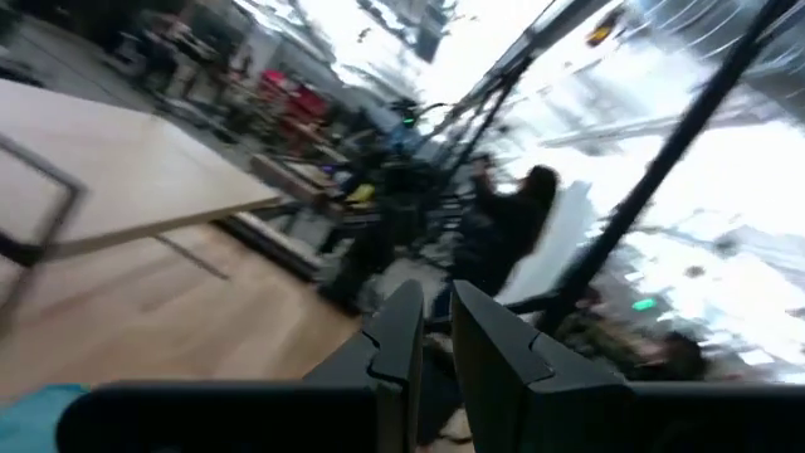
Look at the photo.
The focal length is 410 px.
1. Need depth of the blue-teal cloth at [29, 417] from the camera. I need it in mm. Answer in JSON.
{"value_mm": 232}
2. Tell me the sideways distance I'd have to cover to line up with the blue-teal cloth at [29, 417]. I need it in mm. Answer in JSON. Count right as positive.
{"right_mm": -226}
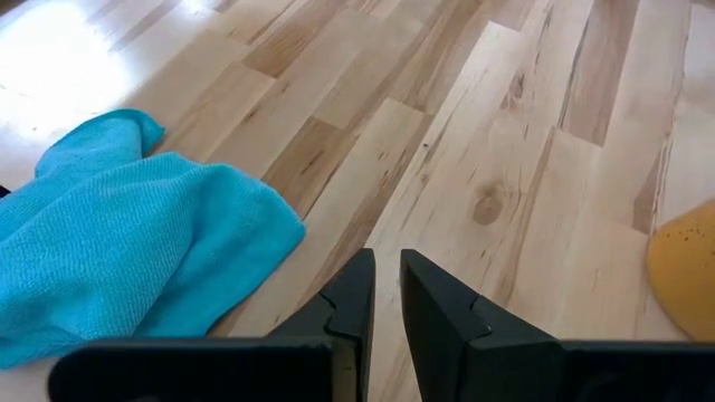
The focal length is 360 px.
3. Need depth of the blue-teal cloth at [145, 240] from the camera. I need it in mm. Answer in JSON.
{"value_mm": 182}
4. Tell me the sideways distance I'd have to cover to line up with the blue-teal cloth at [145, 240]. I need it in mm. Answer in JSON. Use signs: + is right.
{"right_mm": -119}
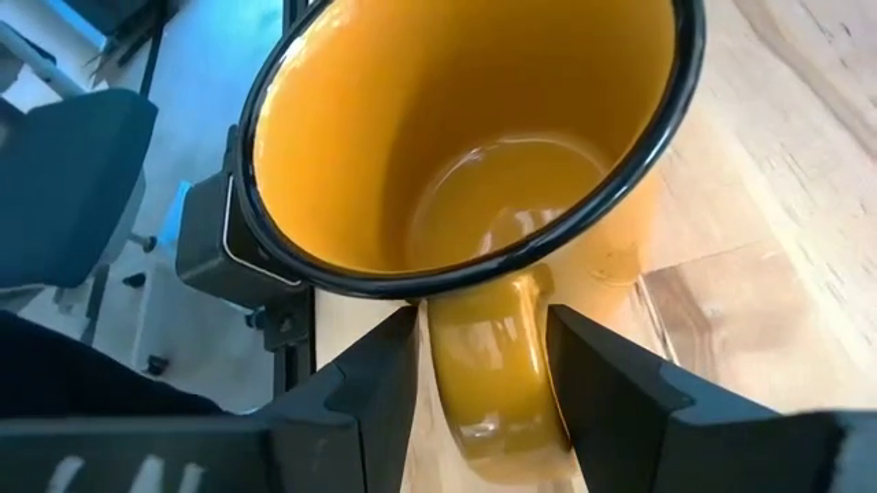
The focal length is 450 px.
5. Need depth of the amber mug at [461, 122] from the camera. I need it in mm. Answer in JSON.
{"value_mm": 147}
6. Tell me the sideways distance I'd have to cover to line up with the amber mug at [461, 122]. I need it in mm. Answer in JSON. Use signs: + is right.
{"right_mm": -7}
